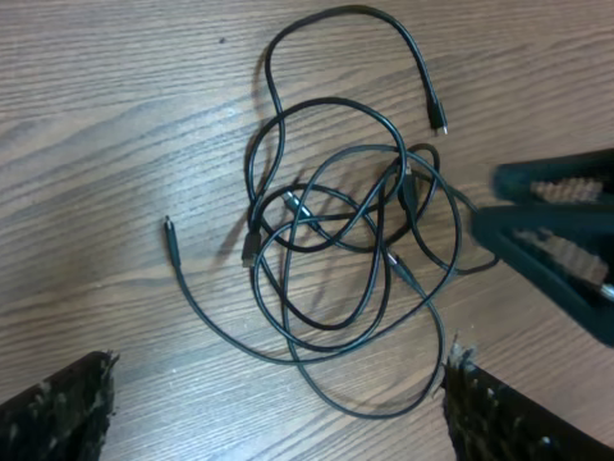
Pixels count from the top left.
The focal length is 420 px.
Operator: Estimate the camera's range to pixel (314, 191).
A. 354 mm B. 680 mm
Robot: A.
Operator: What's the distance to pixel (438, 129) from the camera position?
A. 394 mm B. 693 mm C. 224 mm D. 127 mm
Robot: A.
Operator: Which one is closer up, pixel (280, 108) or pixel (78, 233)?
A. pixel (280, 108) B. pixel (78, 233)
Robot: B.
Operator: What depth does the camera see pixel (599, 315) at?
A. 120 mm B. 49 mm C. 77 mm D. 187 mm
Robot: D.
